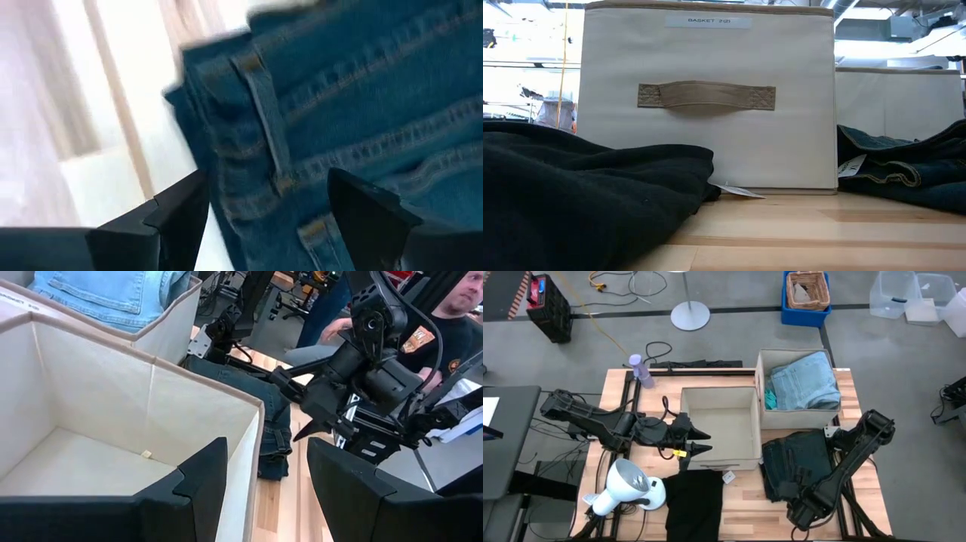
The surface at (360, 285) has a depth from the camera of three hundred sixty-three millimetres.
In the real scene, the person near (453, 301) and the surface at (403, 437) are separated by nine hundred one millimetres, point to point.
The distance from the camera to the person near (453, 301) is one thousand one hundred twenty-eight millimetres.
The photo places the surface at (403, 437) at a depth of six hundred eighty-six millimetres.
As the crow flies, the surface at (303, 502) to the surface at (360, 285) is three hundred seventy-nine millimetres.
The distance from the camera to the surface at (303, 502) is four hundred fifty-eight millimetres.
The distance from the camera to the surface at (392, 293) is three hundred fifty-six millimetres.
